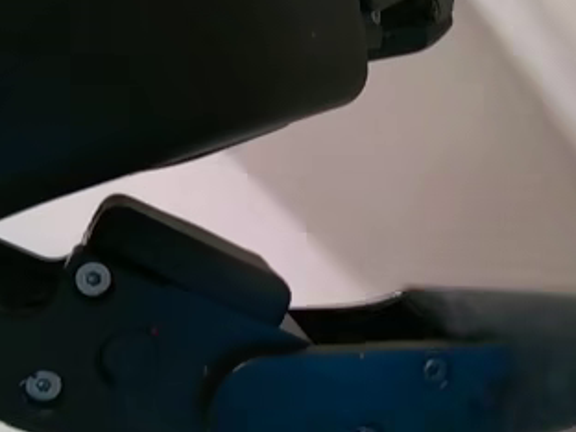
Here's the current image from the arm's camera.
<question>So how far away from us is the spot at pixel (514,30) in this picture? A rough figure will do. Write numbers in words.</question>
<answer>Fifty-four centimetres.</answer>
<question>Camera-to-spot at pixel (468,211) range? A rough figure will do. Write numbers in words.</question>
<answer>Fifty-nine centimetres.</answer>
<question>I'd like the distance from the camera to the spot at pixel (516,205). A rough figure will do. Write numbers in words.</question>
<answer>Fifty-nine centimetres.</answer>
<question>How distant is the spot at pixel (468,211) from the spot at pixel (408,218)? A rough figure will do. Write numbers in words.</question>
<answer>Five centimetres.</answer>
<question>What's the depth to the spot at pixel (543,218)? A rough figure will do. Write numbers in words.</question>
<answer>Sixty centimetres.</answer>
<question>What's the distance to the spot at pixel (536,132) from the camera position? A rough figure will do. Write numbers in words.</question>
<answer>Fifty-seven centimetres.</answer>
